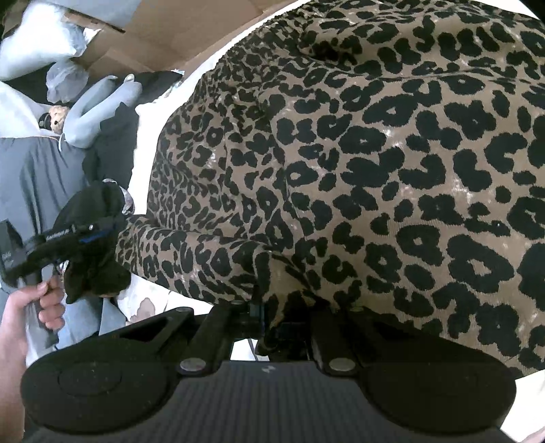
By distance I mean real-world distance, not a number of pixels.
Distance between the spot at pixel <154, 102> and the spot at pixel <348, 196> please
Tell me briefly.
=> About 55.0 cm, straight-line.
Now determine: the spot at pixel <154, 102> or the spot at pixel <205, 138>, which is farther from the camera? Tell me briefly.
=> the spot at pixel <154, 102>
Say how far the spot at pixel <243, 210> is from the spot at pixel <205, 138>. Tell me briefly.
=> 10.5 cm
